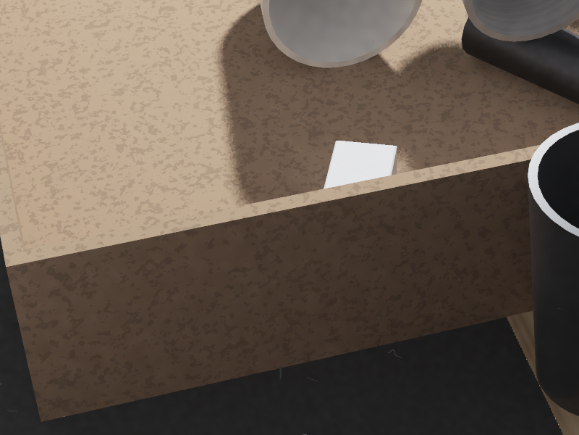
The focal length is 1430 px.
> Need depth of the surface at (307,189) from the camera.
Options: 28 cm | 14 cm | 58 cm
58 cm
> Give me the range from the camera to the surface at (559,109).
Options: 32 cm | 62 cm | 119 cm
62 cm
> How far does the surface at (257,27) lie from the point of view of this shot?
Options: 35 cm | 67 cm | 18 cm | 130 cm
67 cm
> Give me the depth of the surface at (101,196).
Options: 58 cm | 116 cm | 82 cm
58 cm
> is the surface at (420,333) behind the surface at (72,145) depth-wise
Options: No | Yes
No
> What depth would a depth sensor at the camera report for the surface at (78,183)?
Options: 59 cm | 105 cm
59 cm
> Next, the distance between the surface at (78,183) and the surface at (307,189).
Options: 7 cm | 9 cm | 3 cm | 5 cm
9 cm
